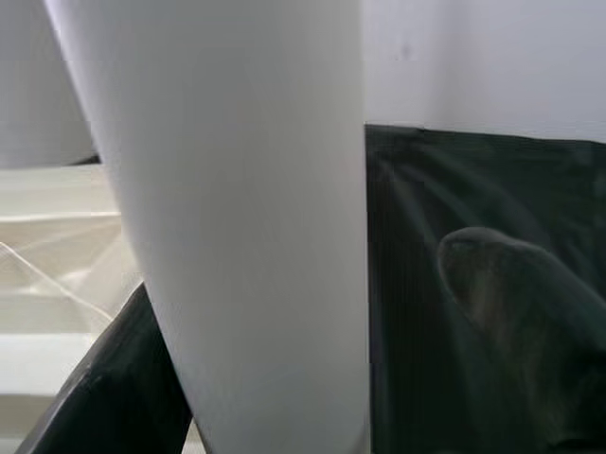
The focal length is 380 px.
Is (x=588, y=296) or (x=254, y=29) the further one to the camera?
(x=588, y=296)

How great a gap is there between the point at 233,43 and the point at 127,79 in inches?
0.53

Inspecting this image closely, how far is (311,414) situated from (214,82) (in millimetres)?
55

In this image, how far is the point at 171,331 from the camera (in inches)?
2.44

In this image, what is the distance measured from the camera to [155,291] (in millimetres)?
61

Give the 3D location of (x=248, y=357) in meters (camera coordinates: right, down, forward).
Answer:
(-0.009, 0.022, 0.060)

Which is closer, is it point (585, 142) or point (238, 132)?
point (238, 132)

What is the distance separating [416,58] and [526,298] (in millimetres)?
515

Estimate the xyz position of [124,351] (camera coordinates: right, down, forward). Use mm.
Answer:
(-29, 21, 61)

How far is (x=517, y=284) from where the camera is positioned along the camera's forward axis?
74 mm

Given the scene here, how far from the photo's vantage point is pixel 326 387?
64 millimetres

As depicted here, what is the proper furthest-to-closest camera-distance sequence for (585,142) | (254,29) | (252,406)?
(585,142) > (252,406) > (254,29)

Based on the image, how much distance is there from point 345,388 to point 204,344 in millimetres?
25

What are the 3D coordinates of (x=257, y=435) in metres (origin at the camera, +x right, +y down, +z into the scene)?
(-0.008, 0.037, 0.066)

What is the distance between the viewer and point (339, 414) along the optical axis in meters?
0.066

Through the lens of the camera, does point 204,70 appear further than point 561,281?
No

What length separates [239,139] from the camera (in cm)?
5.0

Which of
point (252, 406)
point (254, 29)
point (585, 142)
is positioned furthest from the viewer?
point (585, 142)

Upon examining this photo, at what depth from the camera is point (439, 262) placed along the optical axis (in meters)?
0.105

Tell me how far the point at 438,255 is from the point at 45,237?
323 mm

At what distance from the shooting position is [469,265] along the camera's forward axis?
0.283 feet

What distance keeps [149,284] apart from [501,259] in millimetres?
69

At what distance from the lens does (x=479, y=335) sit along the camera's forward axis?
7.8 cm
